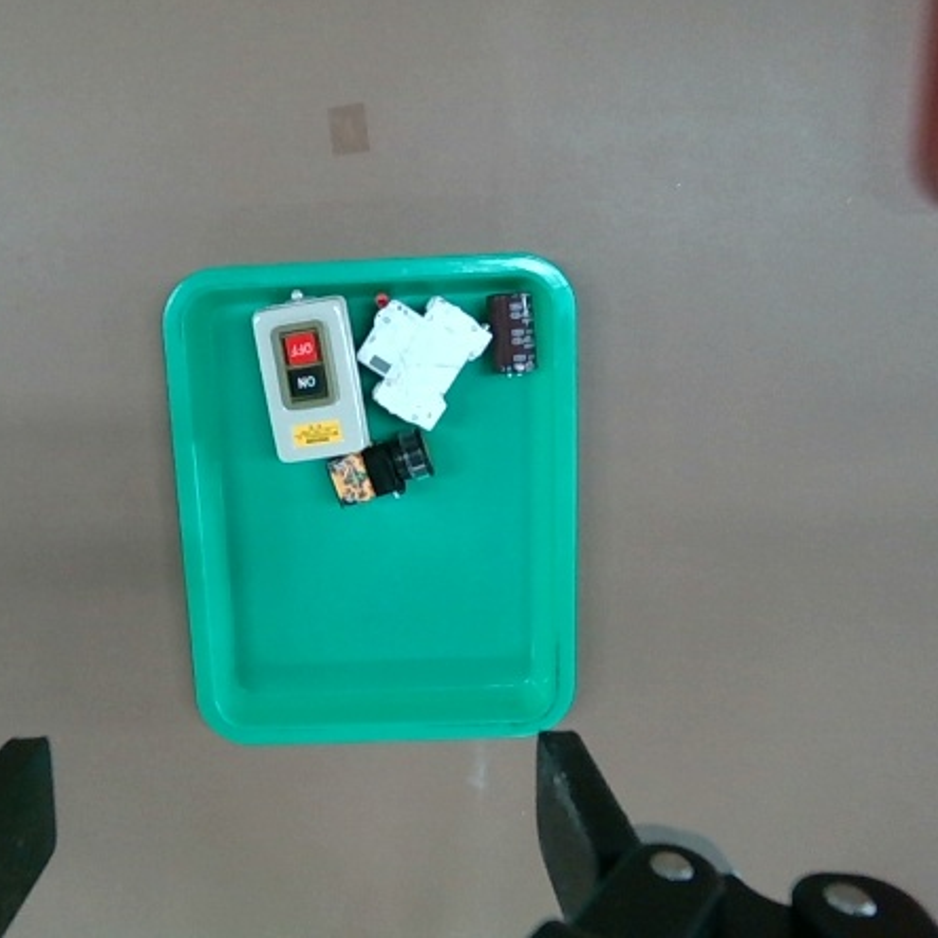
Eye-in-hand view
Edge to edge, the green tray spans 0.261 m.
